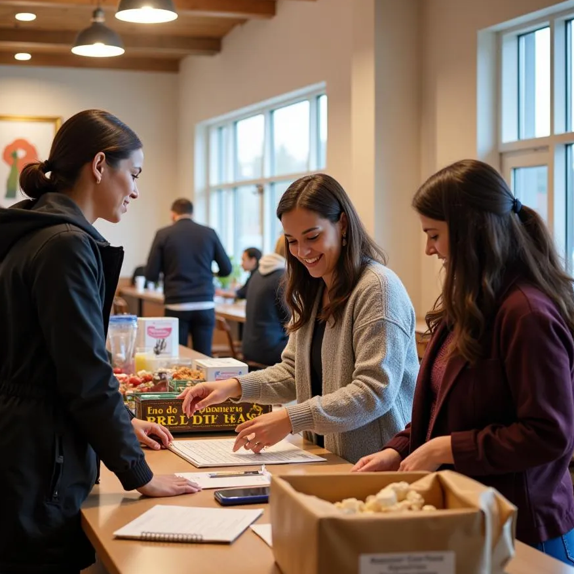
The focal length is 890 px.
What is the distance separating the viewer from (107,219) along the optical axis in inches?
76.4

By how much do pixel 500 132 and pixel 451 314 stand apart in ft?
14.9

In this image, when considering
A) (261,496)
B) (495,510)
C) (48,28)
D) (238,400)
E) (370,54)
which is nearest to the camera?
(495,510)

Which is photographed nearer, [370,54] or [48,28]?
[370,54]

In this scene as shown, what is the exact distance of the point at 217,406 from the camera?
2558 millimetres

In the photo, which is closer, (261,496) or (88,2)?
(261,496)

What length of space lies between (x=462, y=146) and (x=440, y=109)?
1.23 feet

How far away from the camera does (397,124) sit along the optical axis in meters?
6.56

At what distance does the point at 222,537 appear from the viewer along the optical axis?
1.58 meters

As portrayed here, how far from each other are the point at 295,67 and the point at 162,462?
658 centimetres

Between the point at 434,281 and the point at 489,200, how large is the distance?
15.7 ft

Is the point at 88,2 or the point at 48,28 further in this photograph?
the point at 48,28

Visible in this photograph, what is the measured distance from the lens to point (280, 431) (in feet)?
6.98

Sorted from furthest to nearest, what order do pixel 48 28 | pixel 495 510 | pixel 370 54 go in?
pixel 48 28, pixel 370 54, pixel 495 510

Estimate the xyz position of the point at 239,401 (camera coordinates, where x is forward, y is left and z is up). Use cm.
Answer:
(258, 14, -33)

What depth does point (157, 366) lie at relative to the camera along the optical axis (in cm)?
358

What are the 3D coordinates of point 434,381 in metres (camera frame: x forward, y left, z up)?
(1.92, -0.32, -0.20)

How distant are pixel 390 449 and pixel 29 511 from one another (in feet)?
2.56

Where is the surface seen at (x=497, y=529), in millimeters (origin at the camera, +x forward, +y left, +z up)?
(1265, -296, -340)

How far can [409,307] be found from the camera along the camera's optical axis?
7.56 ft

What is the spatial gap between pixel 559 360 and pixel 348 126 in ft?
19.3

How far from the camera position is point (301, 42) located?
8.18 meters

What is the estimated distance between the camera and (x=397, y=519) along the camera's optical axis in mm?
1181
